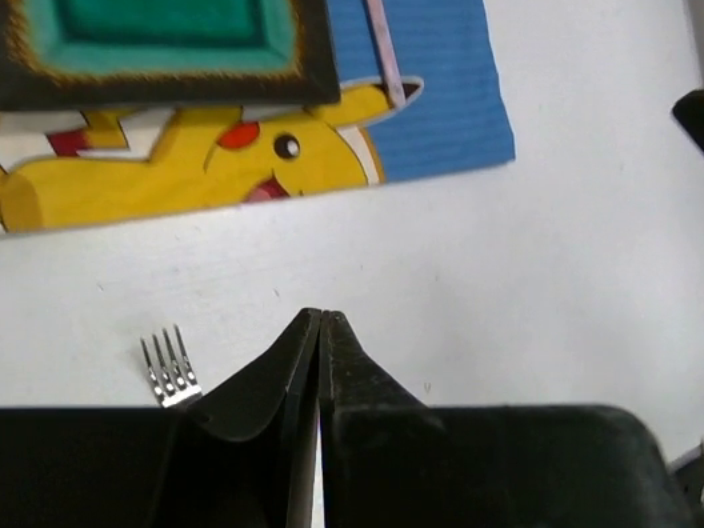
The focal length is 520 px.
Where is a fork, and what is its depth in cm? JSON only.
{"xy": [174, 382], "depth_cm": 30.7}
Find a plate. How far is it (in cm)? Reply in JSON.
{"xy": [98, 20], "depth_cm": 29.4}
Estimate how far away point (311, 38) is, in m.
0.351
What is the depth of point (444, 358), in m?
0.403
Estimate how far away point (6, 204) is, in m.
0.272
